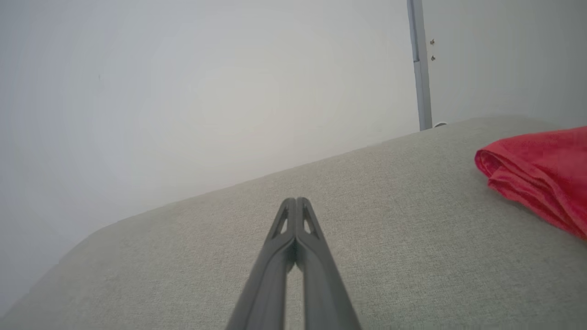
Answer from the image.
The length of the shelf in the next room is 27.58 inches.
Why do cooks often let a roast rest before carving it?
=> Resting helps the meat keep its juices when it is cut.
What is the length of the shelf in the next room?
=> 27.58 inches
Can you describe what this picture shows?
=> A gripper with two closed grey fingers points over a plain greyish surface, with a piece of red fabric at the right and a pale wall behind.
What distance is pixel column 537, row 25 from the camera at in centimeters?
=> The camera is 50.1cm from pixel column 537, row 25.
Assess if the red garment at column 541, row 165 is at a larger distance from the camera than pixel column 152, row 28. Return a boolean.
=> False
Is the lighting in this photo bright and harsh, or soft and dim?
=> Soft and dim
